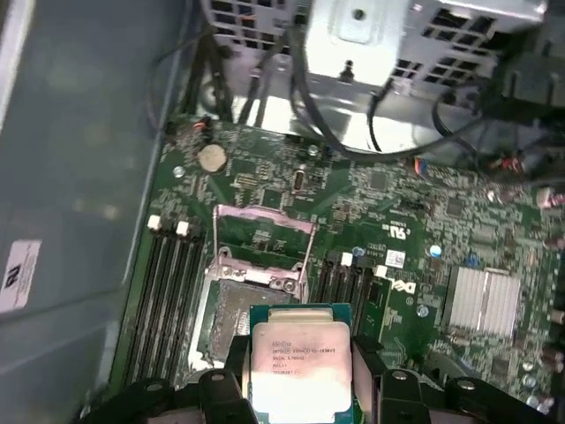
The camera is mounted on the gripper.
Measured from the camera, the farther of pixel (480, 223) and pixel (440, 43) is pixel (480, 223).
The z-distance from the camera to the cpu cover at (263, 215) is 26 cm.
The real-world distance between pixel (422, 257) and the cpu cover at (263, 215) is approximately 12 cm.
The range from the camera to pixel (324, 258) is 25 cm.
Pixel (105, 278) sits 22 cm from the camera.
